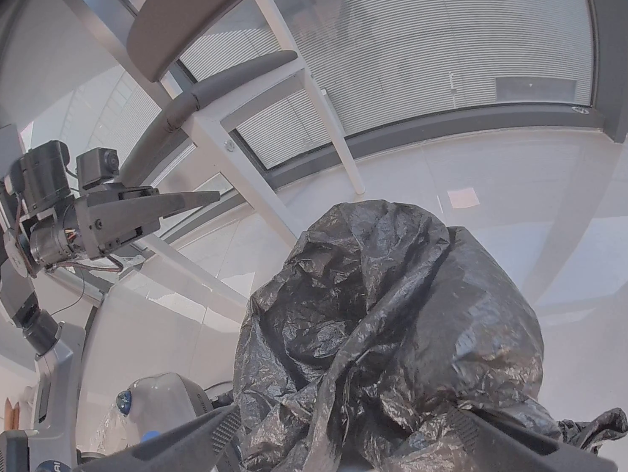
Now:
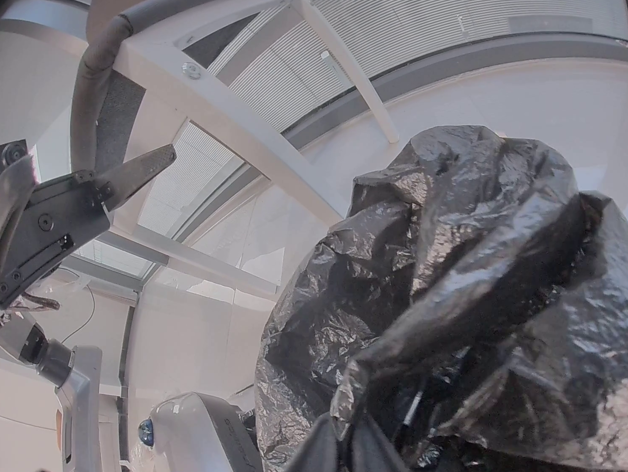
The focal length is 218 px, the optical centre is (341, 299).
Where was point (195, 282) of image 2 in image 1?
[168, 290]
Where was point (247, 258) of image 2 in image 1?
[222, 274]
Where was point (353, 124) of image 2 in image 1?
[331, 172]
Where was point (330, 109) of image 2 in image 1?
[314, 157]
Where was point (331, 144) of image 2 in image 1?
[310, 186]
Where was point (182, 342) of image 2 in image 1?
[147, 346]
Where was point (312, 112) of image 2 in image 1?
[299, 156]
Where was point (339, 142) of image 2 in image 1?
[317, 186]
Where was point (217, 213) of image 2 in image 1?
[199, 229]
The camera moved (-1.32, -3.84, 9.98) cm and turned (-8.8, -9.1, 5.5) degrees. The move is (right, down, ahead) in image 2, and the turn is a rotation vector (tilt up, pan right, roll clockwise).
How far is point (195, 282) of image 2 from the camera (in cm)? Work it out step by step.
Match in image 1: (168, 290)
Lens distortion: too large to triangulate
Depth ≈ 93.7 cm
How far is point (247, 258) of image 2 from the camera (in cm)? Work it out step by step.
Match in image 1: (222, 274)
Lens distortion: too large to triangulate
Depth ≈ 70.7 cm
